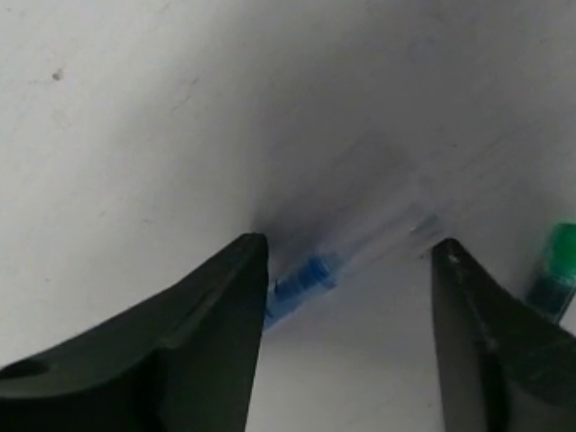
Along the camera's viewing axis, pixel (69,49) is 133 mm out.
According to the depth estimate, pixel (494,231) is 142 mm from the camera.
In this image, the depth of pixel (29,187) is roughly 156 mm.
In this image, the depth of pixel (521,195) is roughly 136 mm.
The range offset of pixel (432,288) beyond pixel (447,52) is 25 mm.
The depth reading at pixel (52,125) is 144 mm.
